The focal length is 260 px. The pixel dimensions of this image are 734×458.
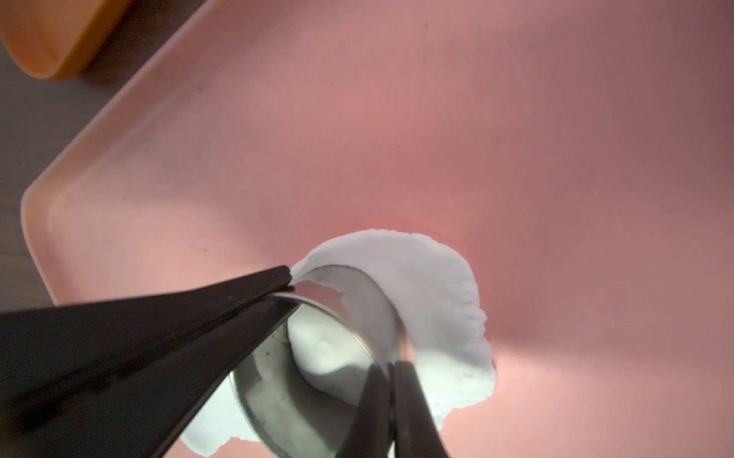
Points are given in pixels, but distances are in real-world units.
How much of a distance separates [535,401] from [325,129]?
0.147 metres

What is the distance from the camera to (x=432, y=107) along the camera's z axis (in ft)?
0.330

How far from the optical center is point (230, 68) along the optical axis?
12.4cm

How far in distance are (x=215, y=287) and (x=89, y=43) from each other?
0.162 metres

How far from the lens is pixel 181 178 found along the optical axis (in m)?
0.149

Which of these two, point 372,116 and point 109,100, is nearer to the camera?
point 372,116

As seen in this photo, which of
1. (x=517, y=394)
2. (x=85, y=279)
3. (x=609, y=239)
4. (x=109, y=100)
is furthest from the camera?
(x=85, y=279)

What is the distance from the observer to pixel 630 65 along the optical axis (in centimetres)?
8.1

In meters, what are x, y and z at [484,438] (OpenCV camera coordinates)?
(0.055, 0.095, 0.126)

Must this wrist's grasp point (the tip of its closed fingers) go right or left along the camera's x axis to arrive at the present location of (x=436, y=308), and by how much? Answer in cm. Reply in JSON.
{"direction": "right", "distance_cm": 2.9}

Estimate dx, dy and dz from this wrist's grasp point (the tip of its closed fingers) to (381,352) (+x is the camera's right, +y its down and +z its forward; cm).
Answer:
(0.3, -0.8, 0.2)

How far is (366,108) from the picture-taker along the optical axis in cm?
10.8

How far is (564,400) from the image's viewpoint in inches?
4.31

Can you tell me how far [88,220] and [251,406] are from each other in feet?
0.603

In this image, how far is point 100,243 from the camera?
0.185m

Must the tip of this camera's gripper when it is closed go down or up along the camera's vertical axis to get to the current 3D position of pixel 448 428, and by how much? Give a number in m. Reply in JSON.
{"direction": "down", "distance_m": 0.044}

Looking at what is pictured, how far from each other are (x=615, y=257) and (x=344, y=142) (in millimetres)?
112

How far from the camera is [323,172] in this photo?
120 mm

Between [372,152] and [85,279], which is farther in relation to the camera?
[85,279]

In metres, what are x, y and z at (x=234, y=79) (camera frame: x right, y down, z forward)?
(-0.067, -0.069, 0.125)

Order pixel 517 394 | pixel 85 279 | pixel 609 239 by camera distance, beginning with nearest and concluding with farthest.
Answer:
pixel 609 239 < pixel 517 394 < pixel 85 279

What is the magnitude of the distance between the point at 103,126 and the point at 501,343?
24.9cm

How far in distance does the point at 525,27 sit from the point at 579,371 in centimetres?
12.4

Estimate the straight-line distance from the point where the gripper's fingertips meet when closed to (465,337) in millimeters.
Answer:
48

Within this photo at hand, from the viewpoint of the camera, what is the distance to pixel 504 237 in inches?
4.04

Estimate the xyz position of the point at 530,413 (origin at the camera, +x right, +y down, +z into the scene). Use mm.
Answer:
(71, 77, 116)

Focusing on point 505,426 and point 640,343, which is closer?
point 640,343
